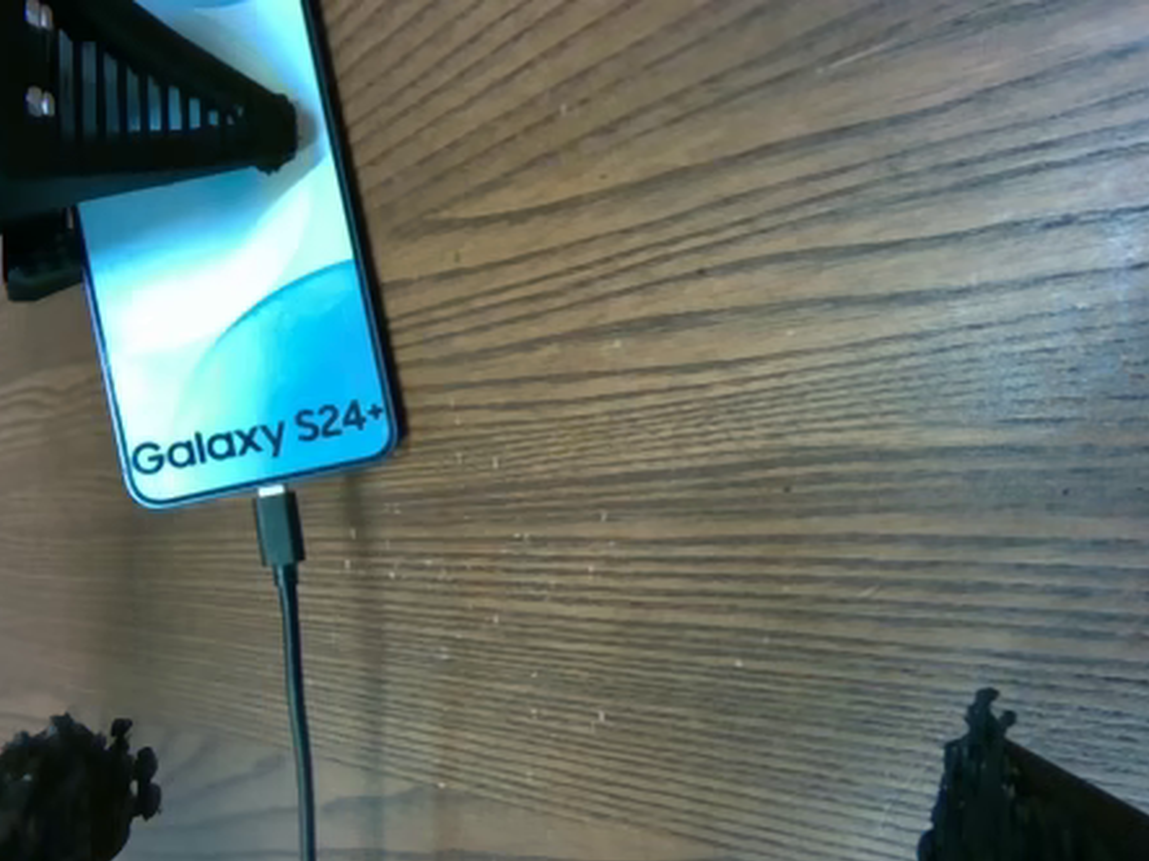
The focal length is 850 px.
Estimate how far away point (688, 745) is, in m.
0.197
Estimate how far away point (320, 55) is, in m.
0.240
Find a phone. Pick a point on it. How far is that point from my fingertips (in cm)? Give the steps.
Where the fingertips would meet: at (537, 772), depth: about 9.5 cm
Phone: at (232, 299), depth: about 24.2 cm
Forward = object depth - fingertip depth = 24.2 - 9.5 = 14.7 cm
Right of the fingertips: about -8.8 cm
Down from the fingertips: about -8.2 cm
Total distance = sqrt(forward^2 + right^2 + down^2) = sqrt(14.7^2 + (-8.8)^2 + (-8.2)^2) = 19.0 cm
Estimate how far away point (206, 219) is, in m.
0.240
